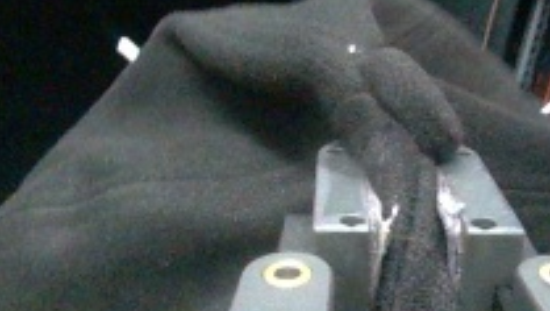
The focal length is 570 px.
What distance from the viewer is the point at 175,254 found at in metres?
0.118

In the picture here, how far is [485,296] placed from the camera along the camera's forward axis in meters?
0.078

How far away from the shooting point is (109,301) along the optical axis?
0.377ft

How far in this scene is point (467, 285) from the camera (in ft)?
0.256

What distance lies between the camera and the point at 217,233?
11.8cm

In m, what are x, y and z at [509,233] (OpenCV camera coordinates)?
(0.032, 0.011, 0.076)

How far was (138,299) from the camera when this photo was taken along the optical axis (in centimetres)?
11.5

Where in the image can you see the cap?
(306, 146)

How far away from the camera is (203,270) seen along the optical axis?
117 mm

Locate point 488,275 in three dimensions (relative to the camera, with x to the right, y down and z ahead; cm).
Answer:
(3.0, 1.7, 7.7)

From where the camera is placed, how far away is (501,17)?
142.9 centimetres
